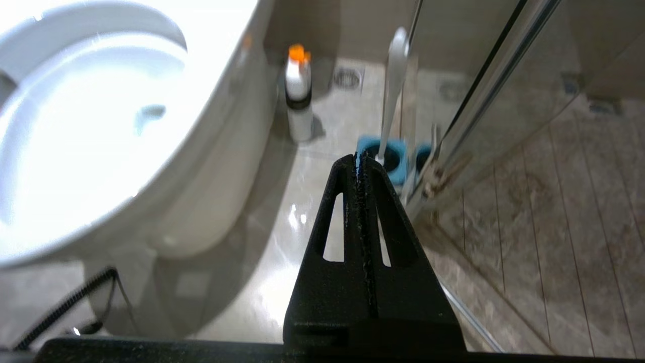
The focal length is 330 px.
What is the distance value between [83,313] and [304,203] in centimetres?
52.8

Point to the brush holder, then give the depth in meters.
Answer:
(395,159), 0.629 meters

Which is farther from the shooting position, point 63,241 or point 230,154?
point 230,154

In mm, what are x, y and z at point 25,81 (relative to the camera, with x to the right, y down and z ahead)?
(-452, -154, 491)

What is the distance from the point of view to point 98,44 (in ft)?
1.791

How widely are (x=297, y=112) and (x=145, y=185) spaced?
0.436 m

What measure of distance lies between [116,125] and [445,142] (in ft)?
1.855

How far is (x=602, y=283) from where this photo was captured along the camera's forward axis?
2.178ft

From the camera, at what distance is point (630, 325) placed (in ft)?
2.066

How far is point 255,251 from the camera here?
0.734 m

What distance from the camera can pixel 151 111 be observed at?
0.632 meters

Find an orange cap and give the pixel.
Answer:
[297, 53]

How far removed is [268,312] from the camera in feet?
2.224

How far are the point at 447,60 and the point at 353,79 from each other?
26.5cm

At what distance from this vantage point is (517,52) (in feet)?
0.871

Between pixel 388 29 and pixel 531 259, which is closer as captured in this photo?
pixel 531 259

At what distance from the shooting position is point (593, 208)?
2.408ft

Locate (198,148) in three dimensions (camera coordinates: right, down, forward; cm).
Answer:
(-16.3, -4.5, 42.8)

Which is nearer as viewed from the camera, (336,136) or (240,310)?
(240,310)
